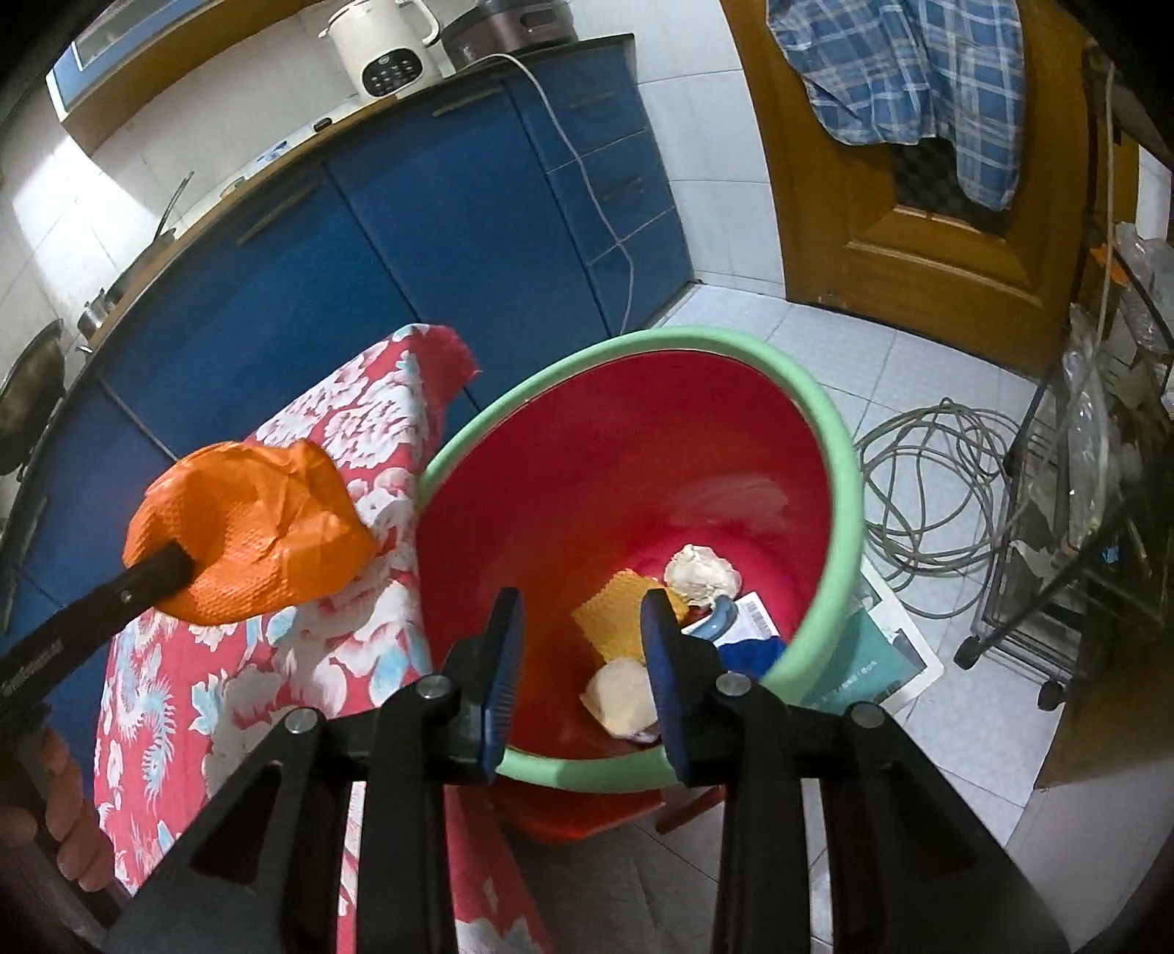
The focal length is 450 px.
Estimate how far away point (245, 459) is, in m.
0.15
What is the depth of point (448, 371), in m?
0.44
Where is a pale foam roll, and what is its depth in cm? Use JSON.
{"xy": [624, 696], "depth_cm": 31.3}
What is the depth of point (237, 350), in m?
0.50
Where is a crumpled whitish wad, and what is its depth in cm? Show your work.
Pixel: (700, 573)
Endpoints: (683, 601), (721, 557)
Size in pixels = sqrt((721 - 683)^2 + (601 - 557)^2) = 58 px
Physical size ≈ 5.1 cm
Distance = focal length * physical size / size in pixels = 450 * 5.1 / 58 = 39.6 cm
